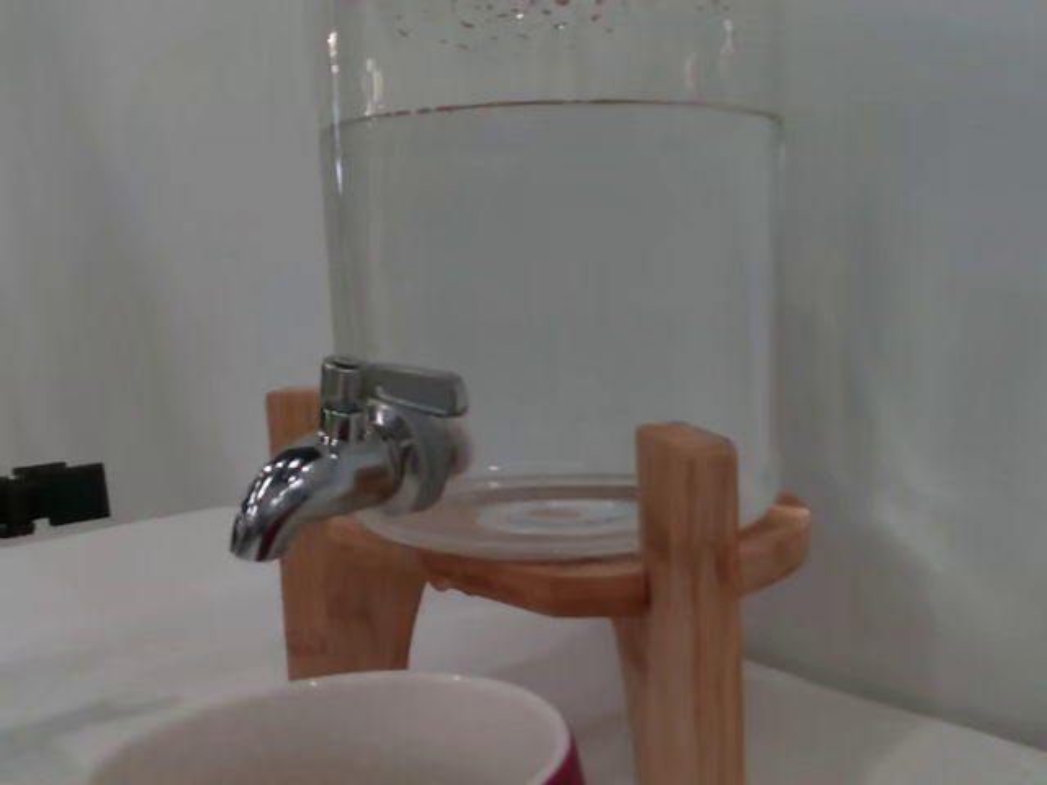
<question>The spout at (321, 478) gets reached by a sideways scan starting at the image centre if the scan goes which way, left or right?</question>
<answer>Left.</answer>
<question>With columns numbered from the right edge, is the column shift that would bring the spout to the centre negative or positive?</question>
<answer>Negative.</answer>
